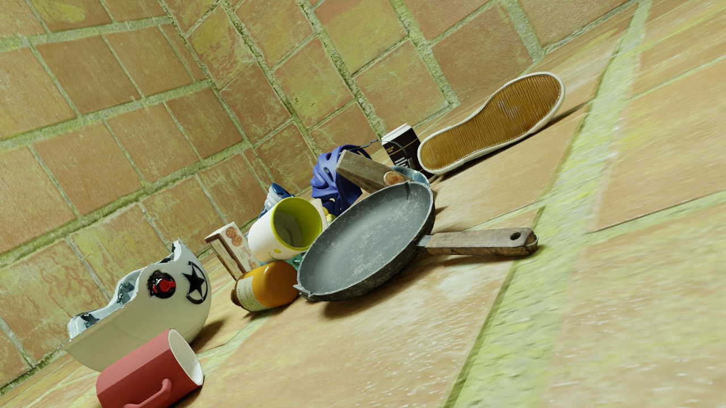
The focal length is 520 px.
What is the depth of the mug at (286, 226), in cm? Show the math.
Edge pixels: (256, 258), (315, 206)
True size ~ 12.1 cm
Apparent size = sqrt((315 - 256)**2 + (258 - 206)**2) = 79 px
Distance = focal length * true size / apparent size = 520 * 12.1 / 79 = 79.6 cm
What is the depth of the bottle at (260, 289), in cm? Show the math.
Edge pixels: (230, 296), (297, 279)
True size ~ 11.0 cm
Apparent size = sqrt((297 - 230)**2 + (296 - 279)**2) = 69 px
Distance = focal length * true size / apparent size = 520 * 11.0 / 69 = 82.9 cm
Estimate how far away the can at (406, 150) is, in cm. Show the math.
Edge pixels: (399, 126), (429, 178)
True size ~ 12.5 cm
Apparent size = sqrt((429 - 399)**2 + (178 - 126)**2) = 60 px
Distance = focal length * true size / apparent size = 520 * 12.5 / 60 = 108.3 cm
